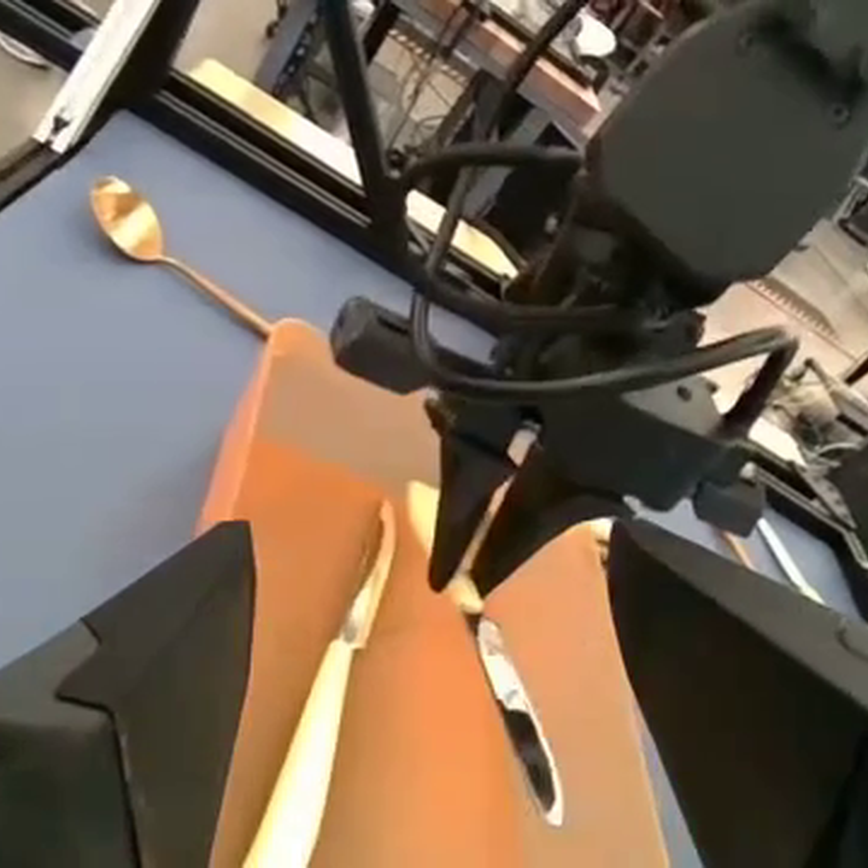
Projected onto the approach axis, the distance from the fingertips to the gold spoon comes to 14.6 inches.
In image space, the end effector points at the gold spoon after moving up.
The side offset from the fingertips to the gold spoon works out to 5.6 inches to the left.
